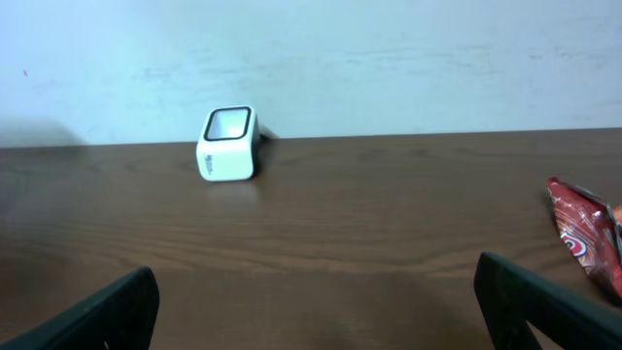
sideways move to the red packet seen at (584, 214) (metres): 0.29 right
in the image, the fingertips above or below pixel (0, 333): above
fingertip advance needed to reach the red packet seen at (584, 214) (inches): 8
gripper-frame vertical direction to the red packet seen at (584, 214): down
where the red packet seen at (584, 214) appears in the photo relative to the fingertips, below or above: above
